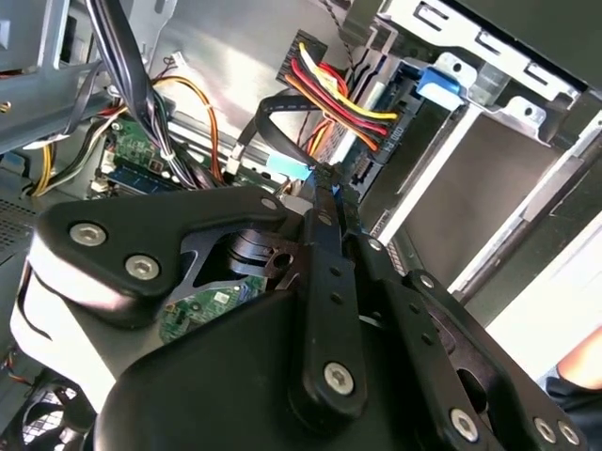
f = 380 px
Taking depth into account, what's the distance between the small blue-and-black connector at <328, 169> and the surface at <238, 381>?
Answer: 4.4 inches.
What depth would a depth sensor at the camera report for the small blue-and-black connector at <328, 169>?
Answer: 6.2 inches.
Camera-to-surface at <200, 137> range?
Answer: 12.2 inches.
Any idea how far the surface at <453, 349> is from the surface at <94, 146>?
Answer: 12.4 inches.
